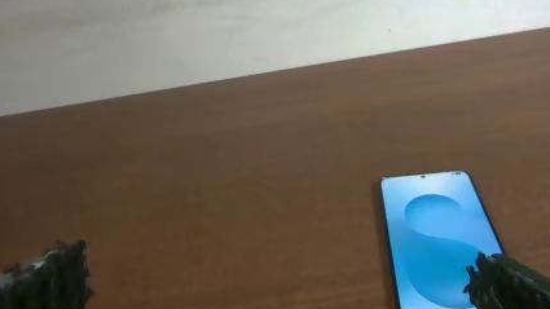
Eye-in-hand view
Q: Is the fingertip distance to the phone shorter than 10 cm?
A: Nope
